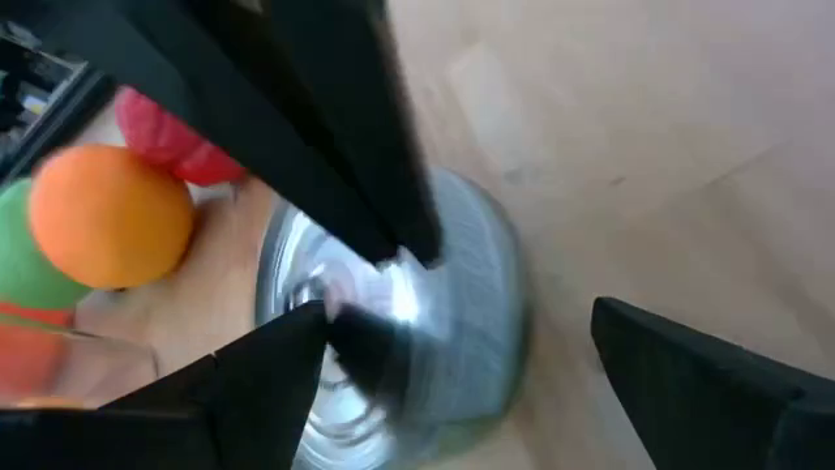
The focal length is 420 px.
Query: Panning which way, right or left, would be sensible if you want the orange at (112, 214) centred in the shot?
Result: left
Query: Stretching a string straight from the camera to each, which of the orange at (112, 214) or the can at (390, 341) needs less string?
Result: the can
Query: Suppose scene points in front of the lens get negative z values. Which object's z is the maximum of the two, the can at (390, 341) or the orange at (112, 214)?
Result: the can
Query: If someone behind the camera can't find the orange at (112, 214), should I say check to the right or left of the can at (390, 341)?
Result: left
